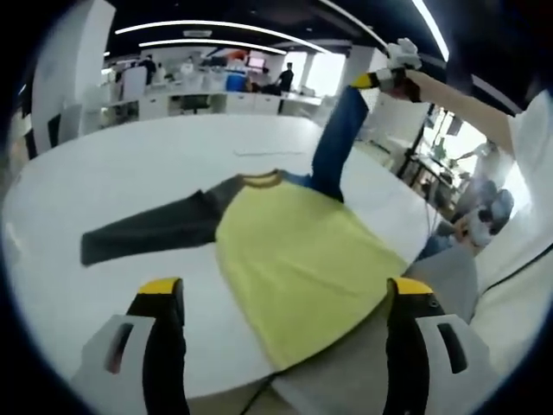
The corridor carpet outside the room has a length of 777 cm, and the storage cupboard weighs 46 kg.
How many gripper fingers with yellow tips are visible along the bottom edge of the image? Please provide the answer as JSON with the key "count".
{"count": 2}
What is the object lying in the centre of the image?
A long-sleeved shirt.
How far is the blue sleeve at (333, 146) away from the dark grey sleeve at (146, 233)? No need to be exact. Write numbers in words.
Forty-four centimetres
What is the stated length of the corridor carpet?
The stated length of the corridor carpet is 777 cm.
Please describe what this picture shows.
The picture shows a yellow-green shirt with one dark grey sleeve and one blue sleeve lying on a white table in an office-like room, with the blue sleeve being lifted at its end.
